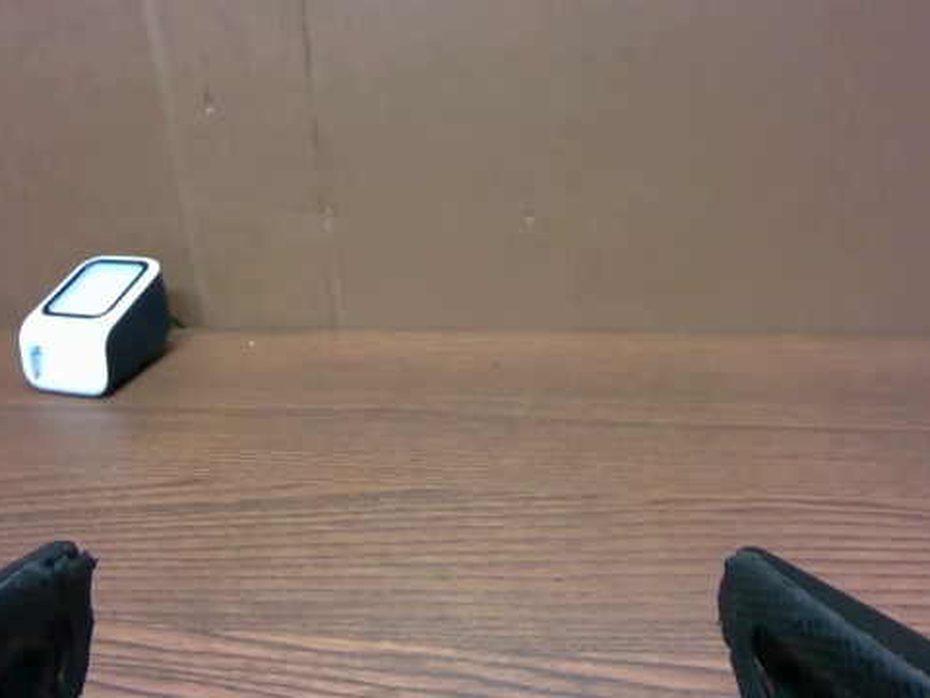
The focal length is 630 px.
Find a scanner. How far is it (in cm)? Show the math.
Pixel: (93, 324)
Opposite edges: (28, 382), (162, 278)
Apparent size = √((162 − 28)² + (382 − 278)²) = 170 px
Physical size ≈ 14.5 cm
Distance from the camera = focal length × physical size / apparent size = 630 × 14.5 / 170 = 53.7 cm
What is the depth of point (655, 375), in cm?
54.0
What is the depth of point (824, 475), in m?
0.41
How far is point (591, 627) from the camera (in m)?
0.31
